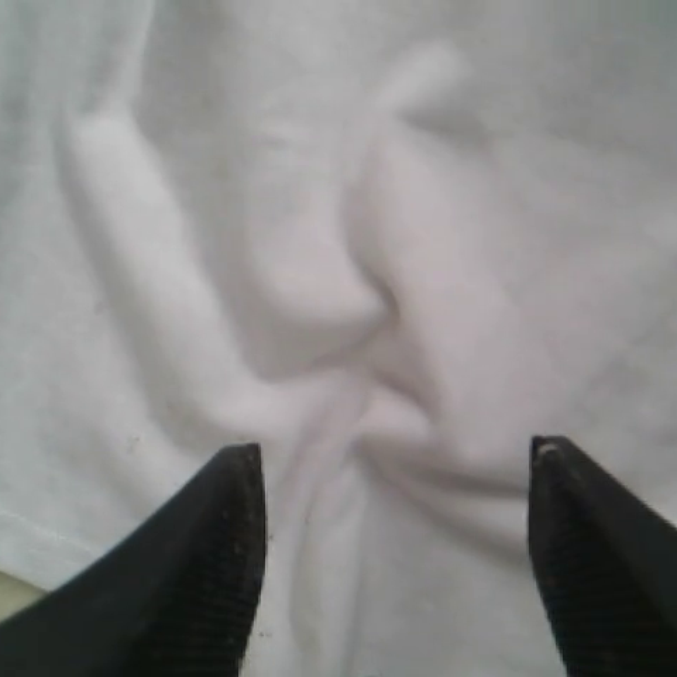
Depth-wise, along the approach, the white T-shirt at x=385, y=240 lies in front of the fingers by 5.6 centimeters.
